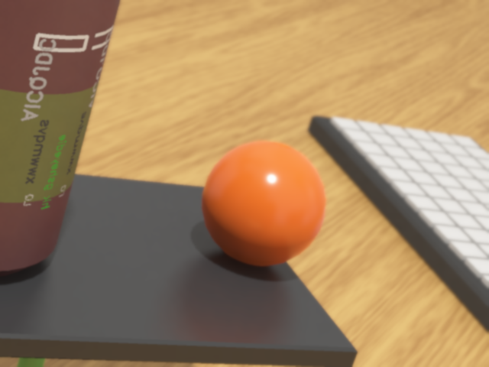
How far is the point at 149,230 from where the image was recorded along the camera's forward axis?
1.509 ft

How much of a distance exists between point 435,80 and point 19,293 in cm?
76.0

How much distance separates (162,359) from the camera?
0.396 m

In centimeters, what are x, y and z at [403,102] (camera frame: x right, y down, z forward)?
(12.3, -6.2, 102.3)

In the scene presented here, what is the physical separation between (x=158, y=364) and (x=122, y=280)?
0.151 m

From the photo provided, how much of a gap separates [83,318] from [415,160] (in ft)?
1.618

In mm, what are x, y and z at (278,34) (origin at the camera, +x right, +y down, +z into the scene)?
(28, -123, 1098)

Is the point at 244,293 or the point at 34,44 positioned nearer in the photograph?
the point at 34,44

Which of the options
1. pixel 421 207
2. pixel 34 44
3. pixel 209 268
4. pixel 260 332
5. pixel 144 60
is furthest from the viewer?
pixel 144 60

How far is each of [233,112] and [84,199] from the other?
1.400 ft

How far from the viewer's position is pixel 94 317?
394 mm

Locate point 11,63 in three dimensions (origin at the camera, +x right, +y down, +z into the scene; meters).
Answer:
(-0.064, -0.033, 0.361)

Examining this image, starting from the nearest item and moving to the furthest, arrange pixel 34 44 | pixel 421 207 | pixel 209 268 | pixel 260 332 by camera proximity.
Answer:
1. pixel 34 44
2. pixel 260 332
3. pixel 209 268
4. pixel 421 207

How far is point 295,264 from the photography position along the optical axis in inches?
27.40

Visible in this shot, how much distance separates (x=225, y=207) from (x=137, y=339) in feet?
0.217

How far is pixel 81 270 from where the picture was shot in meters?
0.419

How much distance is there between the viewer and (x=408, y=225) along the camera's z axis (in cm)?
76.5

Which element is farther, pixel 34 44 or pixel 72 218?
pixel 72 218

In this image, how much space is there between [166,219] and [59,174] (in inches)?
3.44

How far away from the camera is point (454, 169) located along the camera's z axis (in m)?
0.858

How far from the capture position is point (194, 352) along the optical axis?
1.310 ft

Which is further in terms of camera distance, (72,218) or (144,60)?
(144,60)

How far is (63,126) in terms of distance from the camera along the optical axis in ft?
1.249
